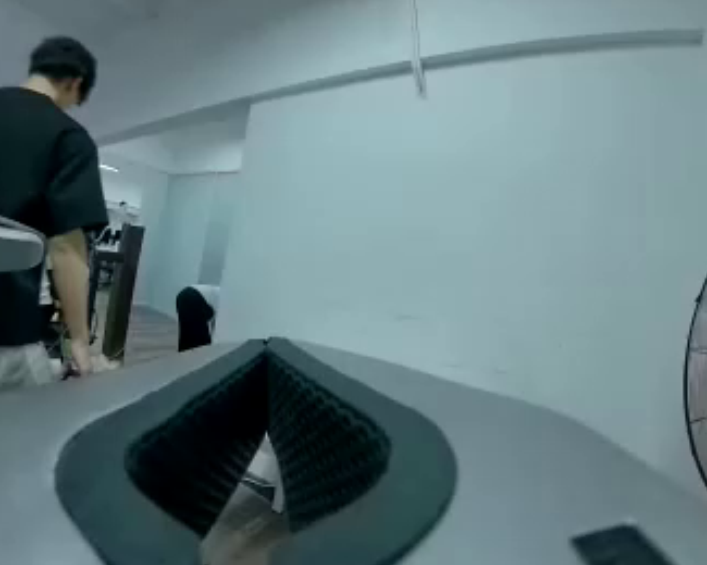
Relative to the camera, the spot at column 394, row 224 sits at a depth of 136.8 centimetres.
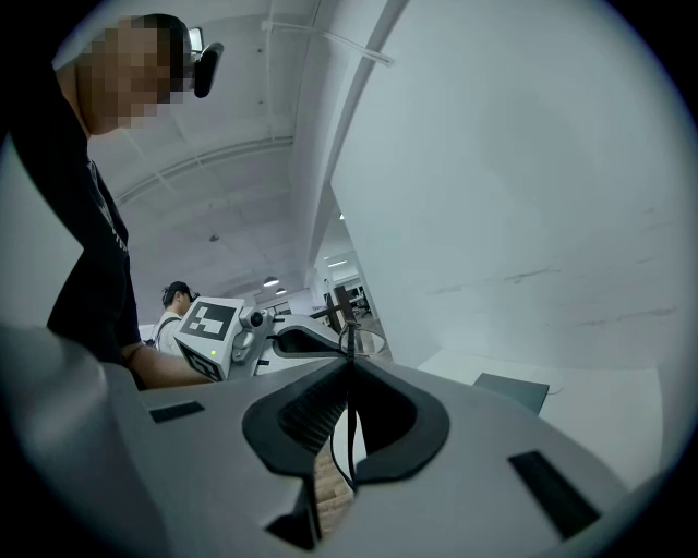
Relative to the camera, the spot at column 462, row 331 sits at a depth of 56.5 centimetres.
